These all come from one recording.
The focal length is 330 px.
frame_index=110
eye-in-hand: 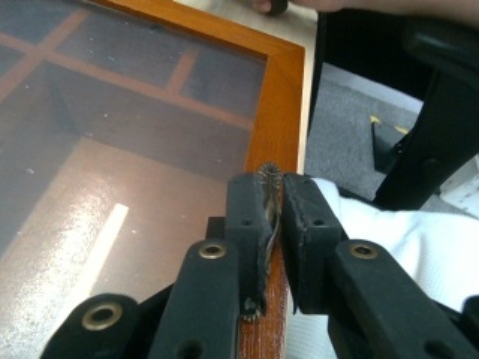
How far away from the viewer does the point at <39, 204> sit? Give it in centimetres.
16.2 cm.
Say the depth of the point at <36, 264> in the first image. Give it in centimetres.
14.0 cm.
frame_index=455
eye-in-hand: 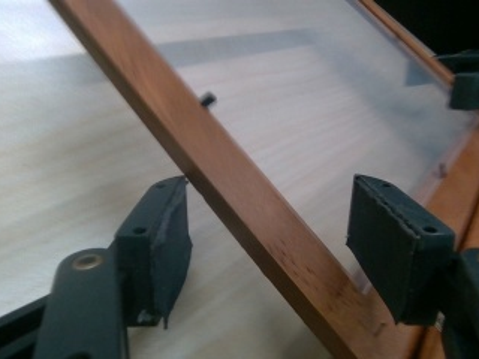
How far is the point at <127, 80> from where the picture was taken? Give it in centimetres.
9.1 cm.
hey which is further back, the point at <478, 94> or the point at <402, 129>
The point at <402, 129>.
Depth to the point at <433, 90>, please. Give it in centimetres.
37.7 cm.
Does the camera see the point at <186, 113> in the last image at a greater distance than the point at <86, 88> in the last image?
No.
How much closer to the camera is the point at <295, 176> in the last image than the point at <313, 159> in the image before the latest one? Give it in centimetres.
107.9 cm.
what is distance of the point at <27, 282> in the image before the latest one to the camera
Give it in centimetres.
13.2 cm.
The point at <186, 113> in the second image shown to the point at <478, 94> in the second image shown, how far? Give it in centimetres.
21.0 cm.
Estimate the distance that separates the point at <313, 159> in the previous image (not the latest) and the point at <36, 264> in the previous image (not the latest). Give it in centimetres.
119.4 cm.
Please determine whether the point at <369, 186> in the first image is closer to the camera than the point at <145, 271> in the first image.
No.
